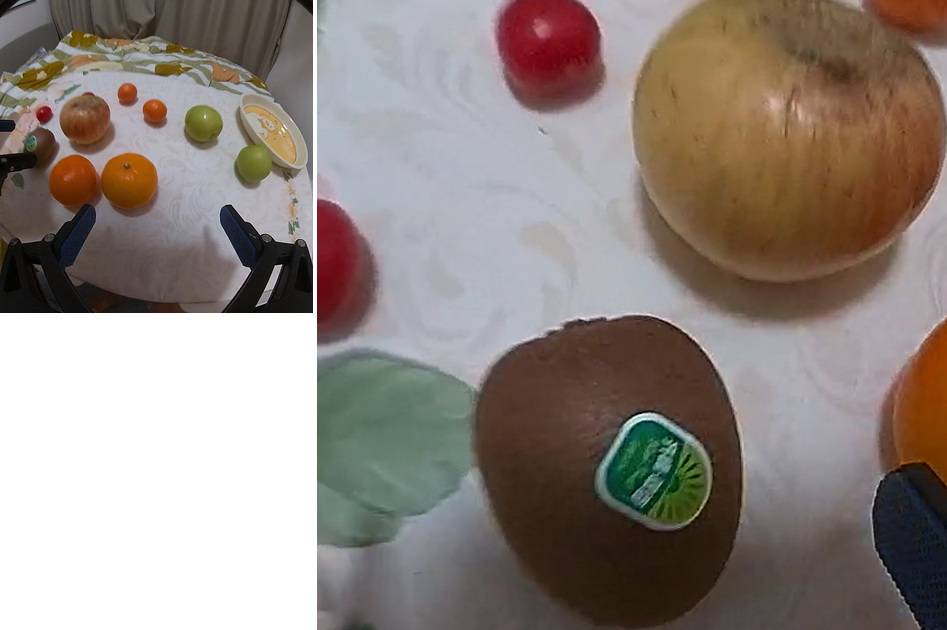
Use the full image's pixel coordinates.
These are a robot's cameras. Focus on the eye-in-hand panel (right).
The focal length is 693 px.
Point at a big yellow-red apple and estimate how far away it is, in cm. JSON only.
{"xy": [789, 131], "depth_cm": 12.4}
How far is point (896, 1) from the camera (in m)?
0.199
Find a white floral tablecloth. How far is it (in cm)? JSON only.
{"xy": [482, 120], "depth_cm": 19.5}
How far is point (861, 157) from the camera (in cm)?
12.3
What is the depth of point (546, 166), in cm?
18.9
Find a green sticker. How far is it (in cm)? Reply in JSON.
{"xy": [610, 467], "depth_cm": 11.5}
